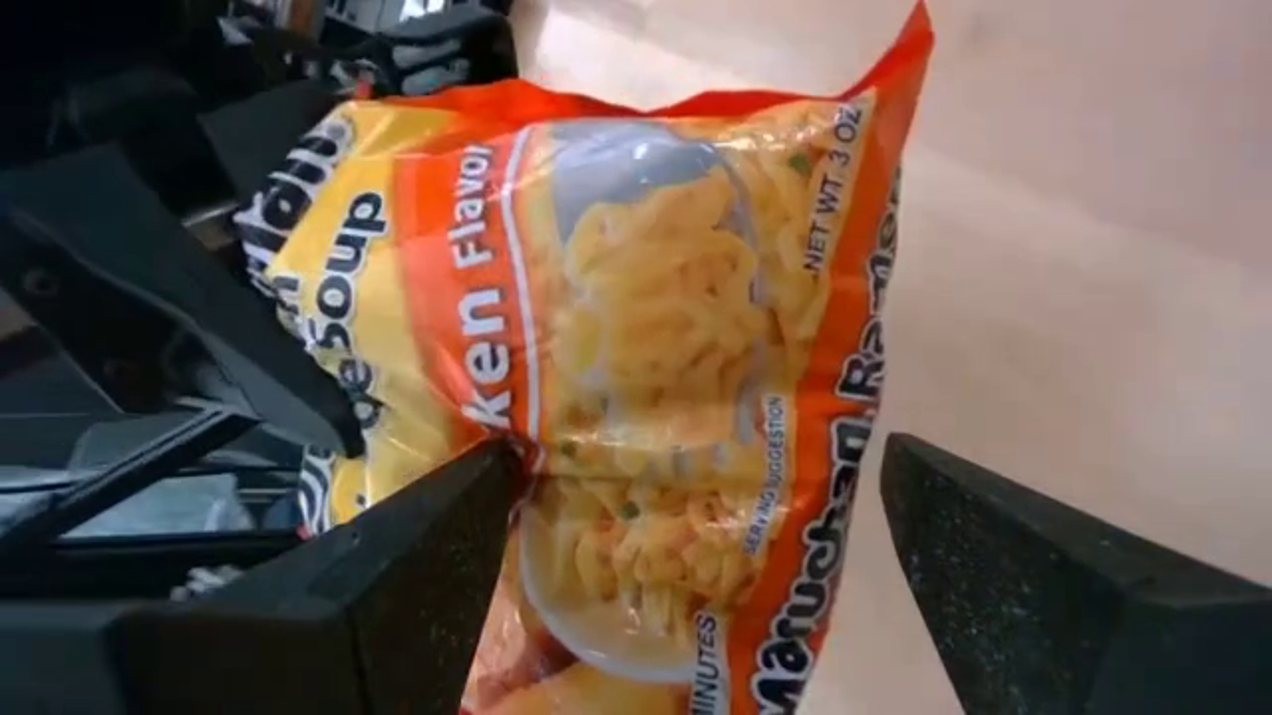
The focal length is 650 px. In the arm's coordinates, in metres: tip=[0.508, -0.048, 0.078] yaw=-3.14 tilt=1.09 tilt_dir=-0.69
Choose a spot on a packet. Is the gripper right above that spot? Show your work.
Packet: pixel (676, 378)
Where the gripper would land: (698, 469)
Offset right in the image ≈ 0.011 m (measured parallel to the ground, though from here the point appears left of the landing spot)
Offset up in the image ≈ 0.012 m
Image right, in the arm's axes = (cos(yaw), sin(yaw)) = (cos(-3.14), sin(-3.14)) = (-1.000, -0.002)
Image up, in the arm's axes = (-sin(yaw), cos(yaw)) = (0.002, -1.000)
Move = offset right × image right + offset up × image up = 0.011 × (-1.000, -0.002) + 0.012 × (0.002, -1.000) = (-0.011, -0.012) m
New position = tip + move = (0.508, -0.048) + (-0.011, -0.012) = (0.497, -0.060) m
Distance to move = √((-0.011)² + (-0.012)²) = 0.016 m
Lined up (within 0.02 m)? 0.016 < 0.02, so yes
